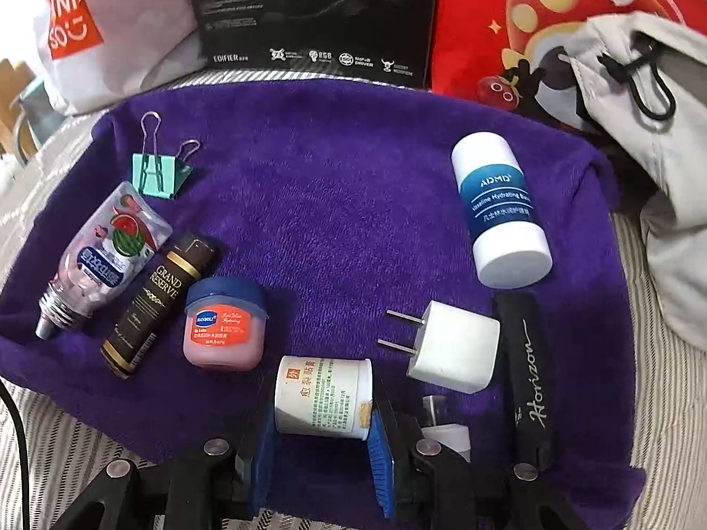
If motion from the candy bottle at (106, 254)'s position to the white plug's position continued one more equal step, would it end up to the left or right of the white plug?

right

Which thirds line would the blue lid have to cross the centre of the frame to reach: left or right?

right

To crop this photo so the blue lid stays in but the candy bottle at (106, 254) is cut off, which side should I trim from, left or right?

left

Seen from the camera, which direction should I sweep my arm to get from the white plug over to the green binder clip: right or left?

left

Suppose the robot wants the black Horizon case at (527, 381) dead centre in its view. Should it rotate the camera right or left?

right

